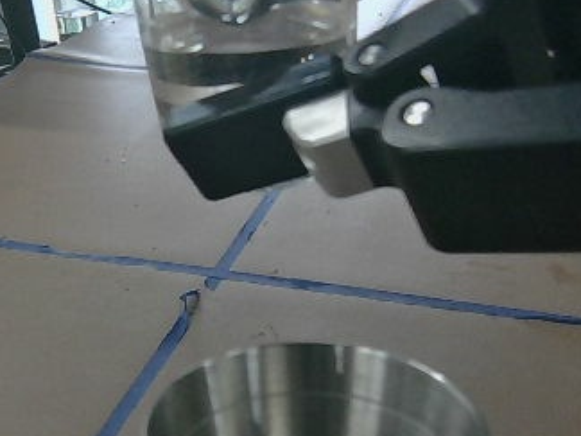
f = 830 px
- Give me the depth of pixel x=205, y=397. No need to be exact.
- 20 cm.
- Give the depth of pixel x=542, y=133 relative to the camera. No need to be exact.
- 12 cm.
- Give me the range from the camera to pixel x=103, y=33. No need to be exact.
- 110 cm.
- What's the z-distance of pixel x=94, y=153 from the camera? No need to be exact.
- 75 cm.
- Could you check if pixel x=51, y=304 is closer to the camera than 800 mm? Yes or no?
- Yes.
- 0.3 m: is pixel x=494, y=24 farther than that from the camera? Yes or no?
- No.
